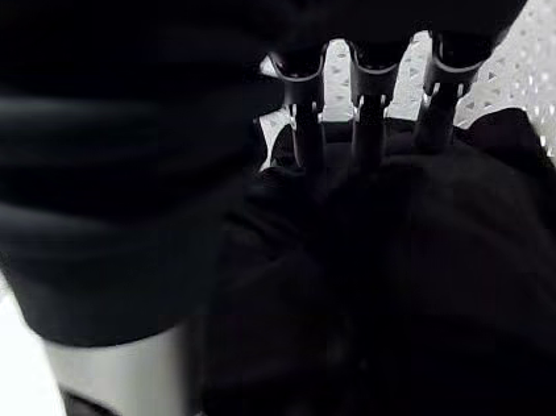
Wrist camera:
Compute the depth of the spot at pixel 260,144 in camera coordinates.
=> 2.7 inches
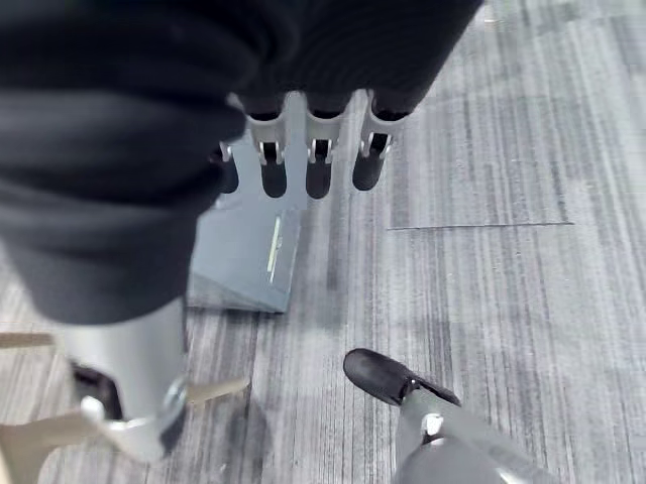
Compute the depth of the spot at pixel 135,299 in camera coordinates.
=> 2.9 inches
